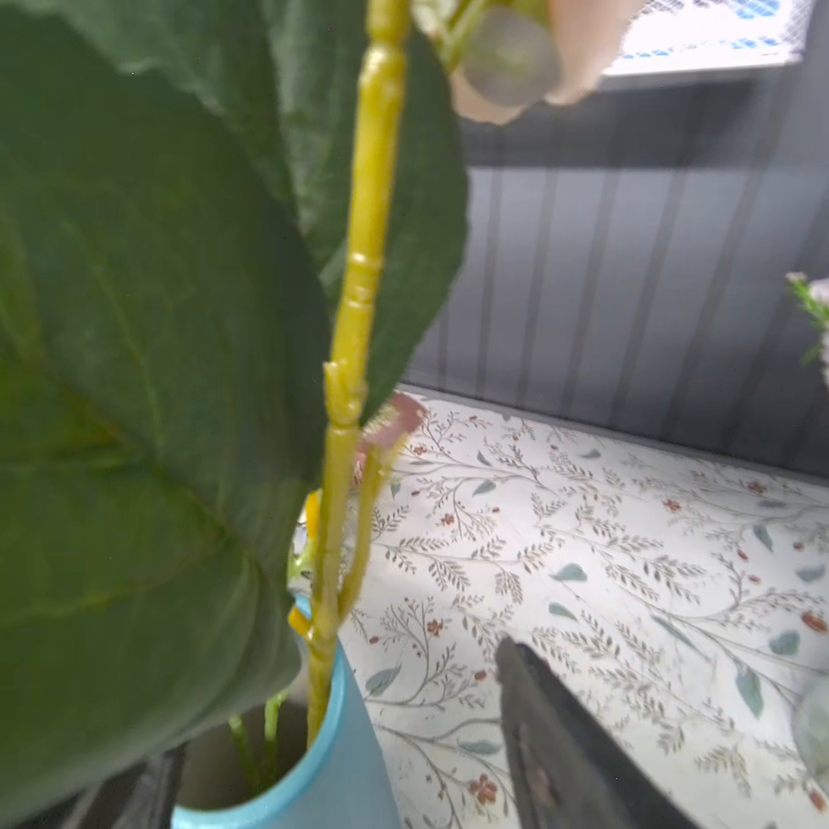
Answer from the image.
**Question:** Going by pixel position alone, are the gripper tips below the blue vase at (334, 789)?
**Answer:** nope

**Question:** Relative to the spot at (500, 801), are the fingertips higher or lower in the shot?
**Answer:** higher

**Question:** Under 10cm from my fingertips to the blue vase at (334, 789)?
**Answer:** yep

